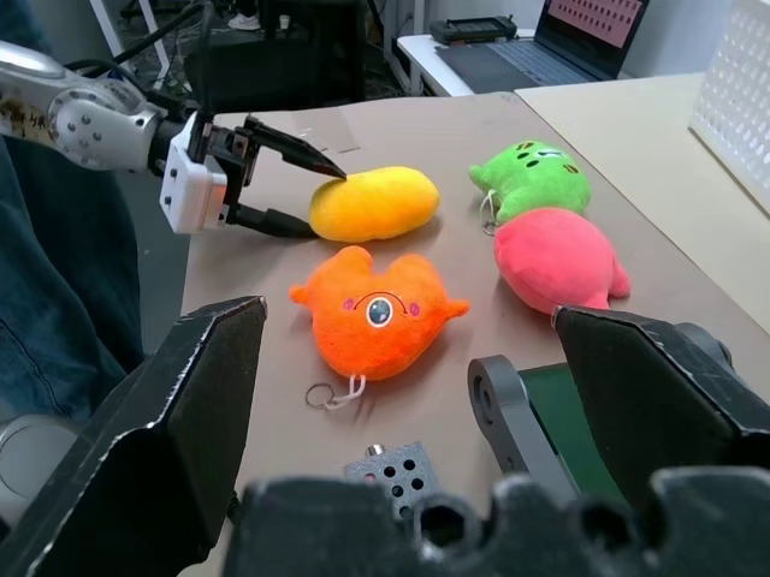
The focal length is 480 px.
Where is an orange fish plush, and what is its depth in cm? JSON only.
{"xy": [375, 321], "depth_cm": 27.3}
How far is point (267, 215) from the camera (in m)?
0.381
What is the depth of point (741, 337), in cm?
30.8
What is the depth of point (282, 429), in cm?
26.6
